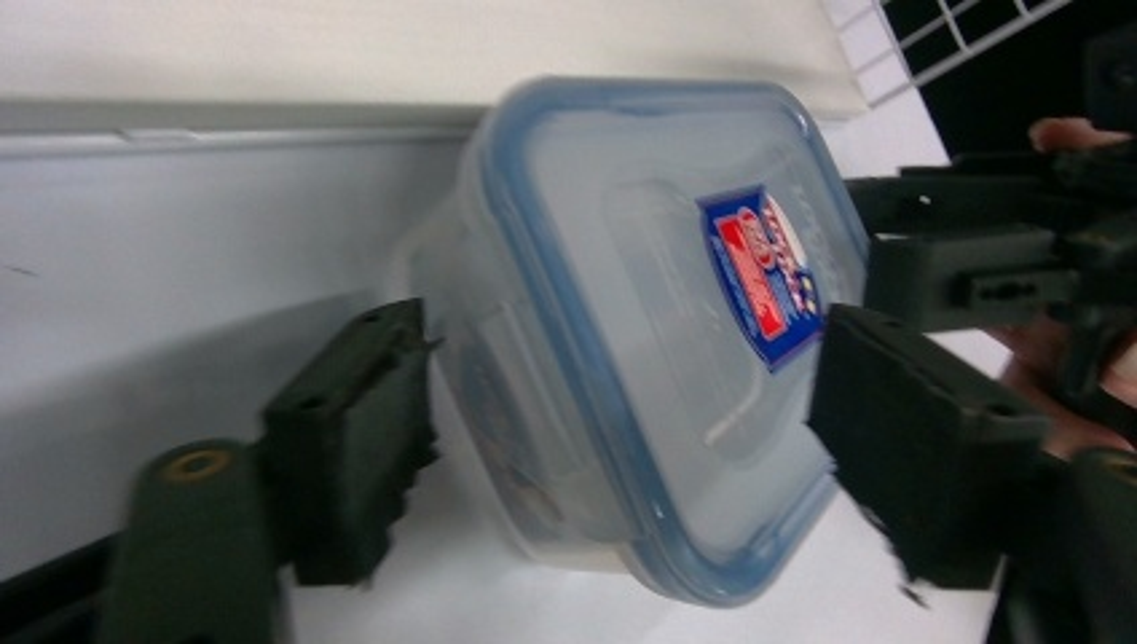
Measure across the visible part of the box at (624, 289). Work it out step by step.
Actual size ≈ 9.1 cm
Opposite edges: (586, 557), (655, 82)
Size in the image = √((655 − 586)² + (557 − 82)²) = 480 px
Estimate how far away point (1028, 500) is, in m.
0.066
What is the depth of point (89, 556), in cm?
8.2
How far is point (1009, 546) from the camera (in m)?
0.068
